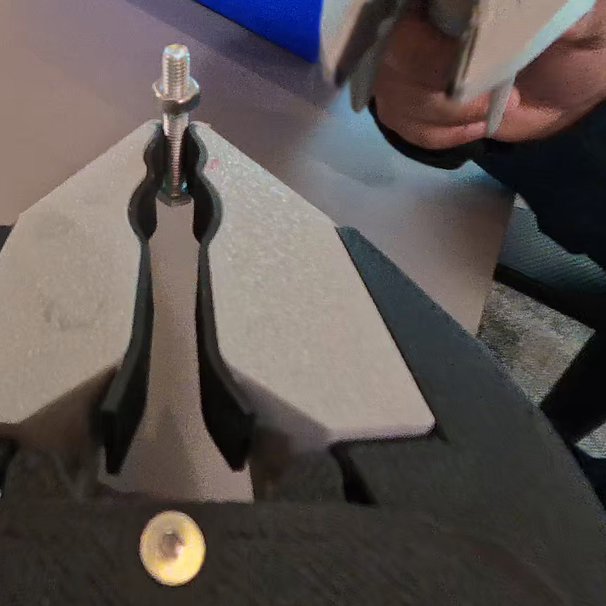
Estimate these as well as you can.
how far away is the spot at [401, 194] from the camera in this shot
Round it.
~31 cm.

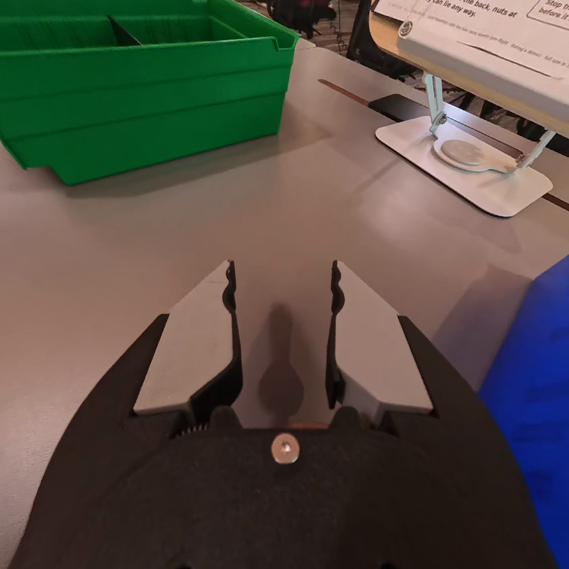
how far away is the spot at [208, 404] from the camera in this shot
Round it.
~7 cm.

